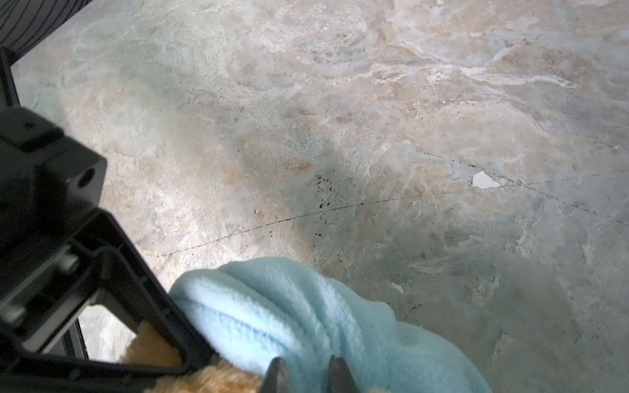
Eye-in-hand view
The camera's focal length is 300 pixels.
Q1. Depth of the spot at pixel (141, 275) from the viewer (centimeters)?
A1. I'd say 11.7 cm.

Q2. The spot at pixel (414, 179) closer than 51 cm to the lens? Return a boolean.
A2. True

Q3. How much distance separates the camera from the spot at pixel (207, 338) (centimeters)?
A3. Roughly 11.2 cm from the viewpoint.

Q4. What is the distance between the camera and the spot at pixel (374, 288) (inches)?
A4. Depth: 9.8 in.

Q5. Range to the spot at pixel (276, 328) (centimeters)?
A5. Roughly 10.1 cm.

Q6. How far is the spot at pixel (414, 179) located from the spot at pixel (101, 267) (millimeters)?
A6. About 237 mm.

